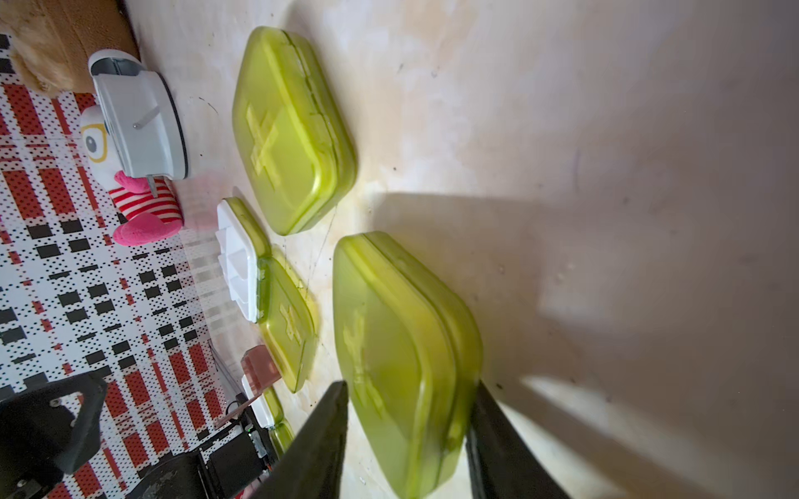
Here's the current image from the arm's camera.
Q: Tell me how the hand must move, in its own frame, to be at the closed lime pillbox at (397, 337). Measure in m.
A: left by 0.002, up by 0.029, back by 0.000
